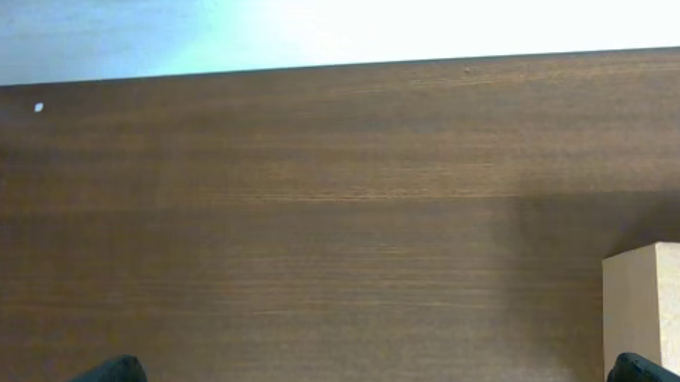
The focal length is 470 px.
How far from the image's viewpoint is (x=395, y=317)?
42.4cm

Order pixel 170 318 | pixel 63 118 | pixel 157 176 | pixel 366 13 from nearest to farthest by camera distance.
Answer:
pixel 366 13
pixel 170 318
pixel 157 176
pixel 63 118

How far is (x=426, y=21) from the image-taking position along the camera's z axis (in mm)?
433

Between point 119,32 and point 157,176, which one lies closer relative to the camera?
point 119,32

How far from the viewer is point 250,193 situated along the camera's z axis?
1.579 ft

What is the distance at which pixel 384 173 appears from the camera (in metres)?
0.465

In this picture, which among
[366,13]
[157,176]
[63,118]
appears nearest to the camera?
[366,13]

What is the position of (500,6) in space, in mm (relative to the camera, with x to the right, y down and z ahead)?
(141, -162, 409)

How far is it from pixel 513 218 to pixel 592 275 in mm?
86

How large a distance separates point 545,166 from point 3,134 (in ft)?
1.889

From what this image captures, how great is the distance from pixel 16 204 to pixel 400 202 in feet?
1.318

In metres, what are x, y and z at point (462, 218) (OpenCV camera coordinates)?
(0.117, 0.026, 0.440)

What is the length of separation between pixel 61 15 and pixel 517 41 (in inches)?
16.52

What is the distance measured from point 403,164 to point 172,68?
10.56 inches

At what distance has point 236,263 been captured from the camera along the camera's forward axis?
46.4 centimetres

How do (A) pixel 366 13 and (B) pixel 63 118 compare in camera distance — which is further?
(B) pixel 63 118

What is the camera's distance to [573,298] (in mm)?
402

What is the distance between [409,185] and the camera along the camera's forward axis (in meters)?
0.457

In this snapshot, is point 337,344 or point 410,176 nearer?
point 337,344

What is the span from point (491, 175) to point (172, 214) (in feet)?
1.049

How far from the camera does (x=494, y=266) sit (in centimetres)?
42.2

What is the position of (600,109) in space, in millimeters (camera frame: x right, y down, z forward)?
(258, -81, 447)

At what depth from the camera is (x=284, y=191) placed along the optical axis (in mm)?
477
